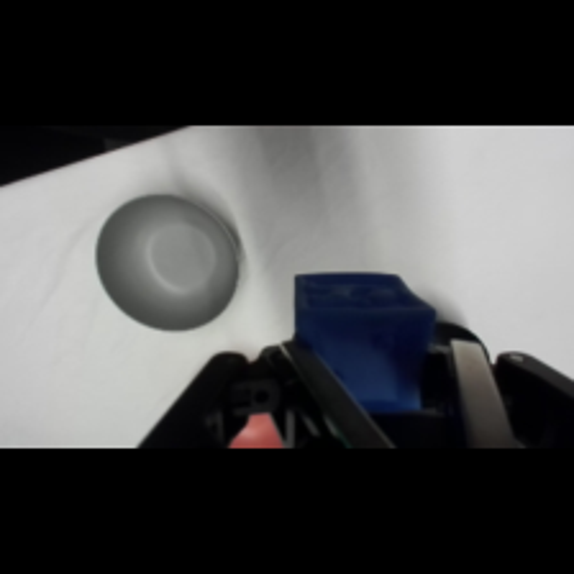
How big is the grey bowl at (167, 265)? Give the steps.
True size ≈ 17.2 cm
Edges: (167, 196), (167, 329)
Apparent size = 329 - 196 = 133 px
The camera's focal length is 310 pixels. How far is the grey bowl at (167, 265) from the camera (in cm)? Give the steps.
Distance = focal length × true size / apparent size = 310 × 17.2 / 133 = 40.1 cm
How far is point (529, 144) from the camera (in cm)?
40.8
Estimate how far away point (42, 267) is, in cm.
44.0
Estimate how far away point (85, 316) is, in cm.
46.2
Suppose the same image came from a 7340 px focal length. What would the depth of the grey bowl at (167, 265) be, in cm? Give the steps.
Distance = focal length × true size / apparent size = 7340 × 17.2 / 133 = 949.2 cm
